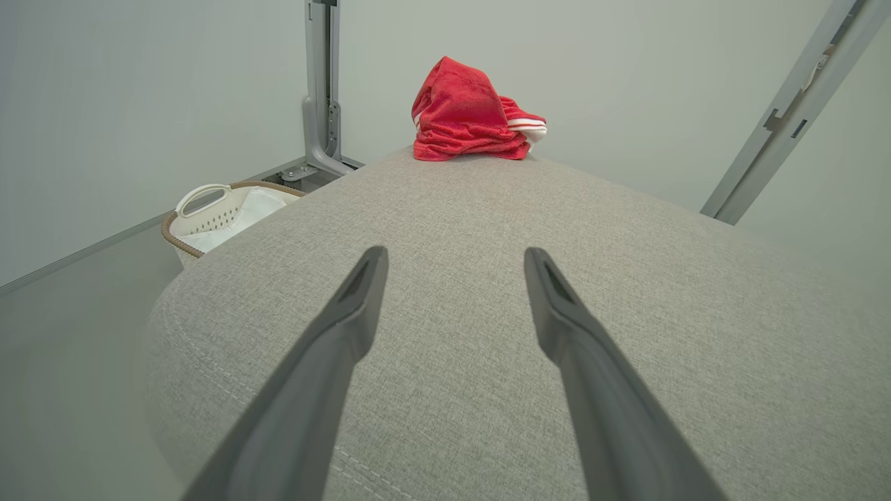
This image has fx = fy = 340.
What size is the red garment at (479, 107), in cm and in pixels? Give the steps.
Actual size ≈ 15.0 cm
Edge pixels: (412, 109), (518, 107)
Size in the image = √((518 − 412)² + (109 − 107)²) = 106 px
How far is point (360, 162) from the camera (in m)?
1.03
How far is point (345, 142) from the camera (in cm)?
101.7
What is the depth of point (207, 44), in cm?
61.4
